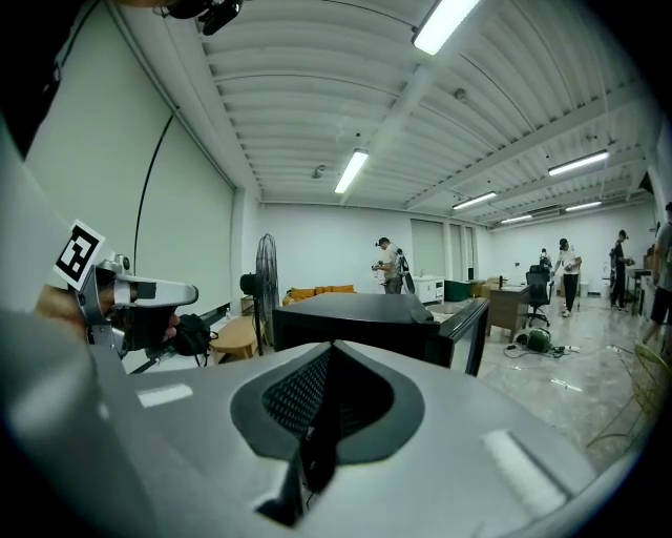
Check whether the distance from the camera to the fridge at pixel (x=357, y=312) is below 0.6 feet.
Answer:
no
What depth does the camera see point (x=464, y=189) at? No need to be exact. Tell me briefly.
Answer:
Estimated at 9 feet.
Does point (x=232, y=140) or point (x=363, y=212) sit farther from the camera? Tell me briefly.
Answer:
Point (x=363, y=212) lies farther out.
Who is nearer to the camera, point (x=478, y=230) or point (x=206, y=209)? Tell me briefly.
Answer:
Point (x=206, y=209), I think.
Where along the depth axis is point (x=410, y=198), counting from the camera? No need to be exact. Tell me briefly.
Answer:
Depth: 12 feet.
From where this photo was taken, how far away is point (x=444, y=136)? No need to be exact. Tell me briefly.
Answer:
Roughly 5 feet.
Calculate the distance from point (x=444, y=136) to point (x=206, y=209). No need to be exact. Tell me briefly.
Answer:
Approximately 11 feet.
